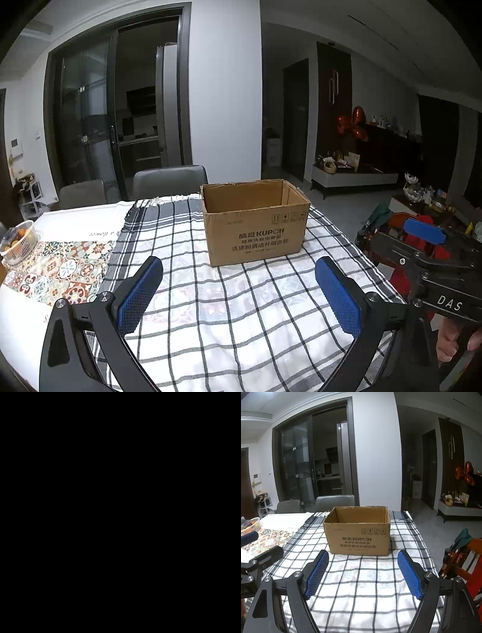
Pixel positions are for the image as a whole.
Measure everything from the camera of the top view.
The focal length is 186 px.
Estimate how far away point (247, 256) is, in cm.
42.1
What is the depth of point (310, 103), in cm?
233.7
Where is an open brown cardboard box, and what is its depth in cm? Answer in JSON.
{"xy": [256, 223], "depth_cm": 37.8}
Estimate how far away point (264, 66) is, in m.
2.924
